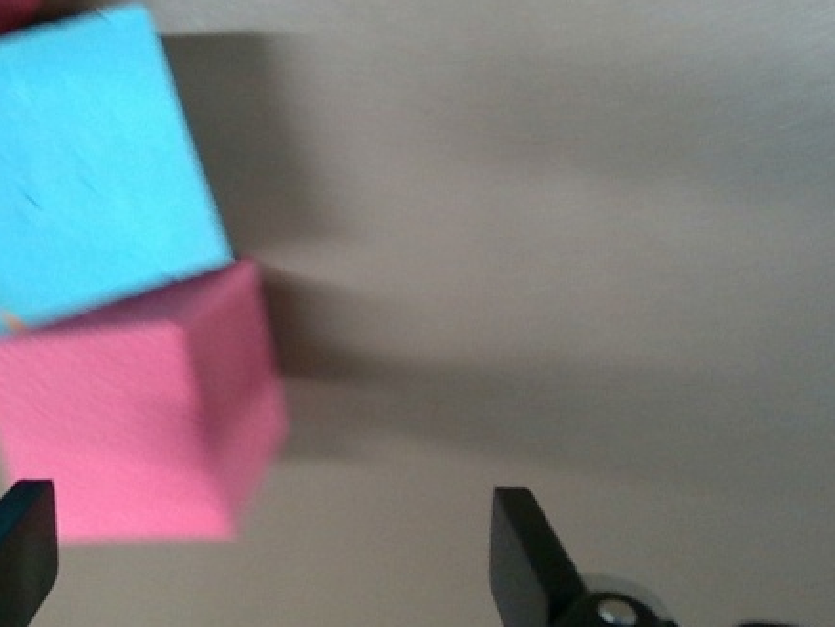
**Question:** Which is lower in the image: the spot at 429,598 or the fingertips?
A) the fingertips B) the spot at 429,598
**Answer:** B) the spot at 429,598

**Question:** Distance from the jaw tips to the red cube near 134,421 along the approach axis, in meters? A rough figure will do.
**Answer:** 0.02 metres

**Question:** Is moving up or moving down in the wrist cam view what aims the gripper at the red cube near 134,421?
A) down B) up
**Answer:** B) up

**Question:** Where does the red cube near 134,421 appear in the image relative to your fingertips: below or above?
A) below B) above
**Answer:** B) above

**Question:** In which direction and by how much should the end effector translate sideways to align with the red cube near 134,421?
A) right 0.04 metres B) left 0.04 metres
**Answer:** B) left 0.04 metres

